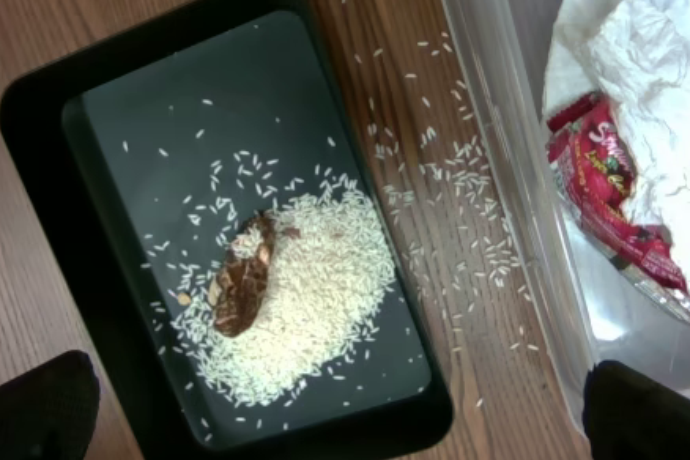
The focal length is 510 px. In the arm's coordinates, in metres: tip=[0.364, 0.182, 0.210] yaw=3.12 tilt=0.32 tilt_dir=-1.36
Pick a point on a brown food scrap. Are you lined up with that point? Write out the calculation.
Brown food scrap: at (241, 279)
Going straight down, the gripper lands at: (370, 207)
Gap right in the image ≈ -0.072 m
Gap up in the image ≈ -0.040 m
Image right, in the arm's axes = (cos(yaw), sin(yaw)) = (cos(3.12), sin(3.12)) = (-1.000, 0.022)
Image up, in the arm's axes = (-sin(yaw), cos(yaw)) = (-0.022, -1.000)
Move = gap right × image right + gap up × image up = -0.072 × (-1.000, 0.022) + (-0.040) × (-0.022, -1.000) = (0.073, 0.038) m
Target = tip + move = (0.364, 0.182) + (0.073, 0.038) = (0.437, 0.220) m
Distance to move = √(0.073² + 0.038²) = 0.082 m
Lined up (within 0.02 m)? 0.082 ≥ 0.02, so no
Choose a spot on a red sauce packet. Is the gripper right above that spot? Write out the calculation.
Red sauce packet: at (588, 156)
Going straight down, the gripper lands at: (370, 207)
Gap right in the image ≈ 0.112 m
Gap up in the image ≈ 0.033 m
Image right, in the arm's axes = (cos(yaw), sin(yaw)) = (cos(3.12), sin(3.12)) = (-1.000, 0.022)
Image up, in the arm's axes = (-sin(yaw), cos(yaw)) = (-0.022, -1.000)
Move = gap right × image right + gap up × image up = 0.112 × (-1.000, 0.022) + 0.033 × (-0.022, -1.000) = (-0.113, -0.031) m
Target = tip + move = (0.364, 0.182) + (-0.113, -0.031) = (0.251, 0.151) m
Distance to move = √((-0.113)² + (-0.031)²) = 0.117 m
Lined up (within 0.02 m)? 0.117 ≥ 0.02, so no
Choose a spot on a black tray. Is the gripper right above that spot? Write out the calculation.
Black tray: at (232, 51)
Going straight down, the gripper lands at: (370, 207)
Gap right in the image ≈ -0.081 m
Gap up in the image ≈ 0.090 m
Image right, in the arm's axes = (cos(yaw), sin(yaw)) = (cos(3.12), sin(3.12)) = (-1.000, 0.022)
Image up, in the arm's axes = (-sin(yaw), cos(yaw)) = (-0.022, -1.000)
Move = gap right × image right + gap up × image up = -0.081 × (-1.000, 0.022) + 0.090 × (-0.022, -1.000) = (0.079, -0.092) m
Target = tip + move = (0.364, 0.182) + (0.079, -0.092) = (0.443, 0.090) m
Distance to move = √(0.079² + (-0.092)²) = 0.121 m
Lined up (within 0.02 m)? 0.121 ≥ 0.02, so no
